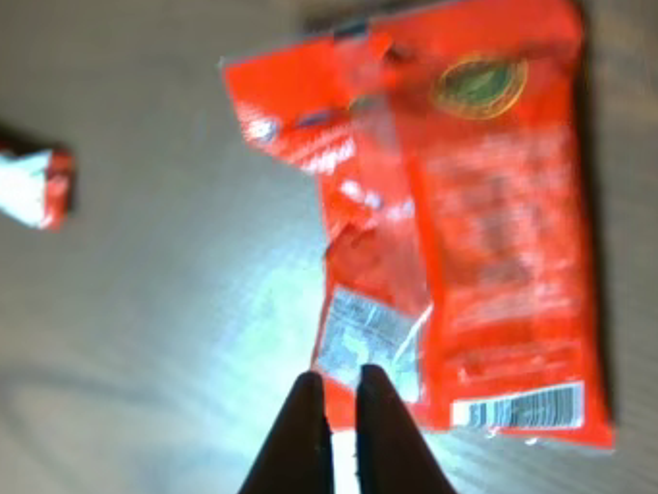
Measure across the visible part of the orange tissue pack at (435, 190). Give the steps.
Physical size ≈ 14.3 cm
Edges: (394, 14), (492, 431)
Size in pixels = sqrt((492 - 394)^2 + (431 - 14)^2) = 428 px
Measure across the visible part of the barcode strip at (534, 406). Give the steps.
Physical size ≈ 4.3 cm
Edges: (454, 411), (581, 404)
Size in pixels = sqrt((581 - 454)^2 + (411 - 404)^2) = 127 px
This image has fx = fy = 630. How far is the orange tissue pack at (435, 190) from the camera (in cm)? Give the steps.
Distance = focal length * physical size / size in pixels = 630 * 14.3 / 428 = 21.0 cm
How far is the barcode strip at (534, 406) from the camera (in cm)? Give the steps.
Distance = focal length * physical size / size in pixels = 630 * 4.3 / 127 = 21.3 cm
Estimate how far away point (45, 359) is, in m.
0.303
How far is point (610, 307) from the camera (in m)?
0.219
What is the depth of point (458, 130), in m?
0.196
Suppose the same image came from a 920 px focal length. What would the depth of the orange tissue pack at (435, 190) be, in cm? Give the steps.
Distance = focal length * physical size / size in pixels = 920 * 14.3 / 428 = 30.7 cm
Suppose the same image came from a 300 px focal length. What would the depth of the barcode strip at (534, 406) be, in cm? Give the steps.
Distance = focal length * physical size / size in pixels = 300 * 4.3 / 127 = 10.2 cm
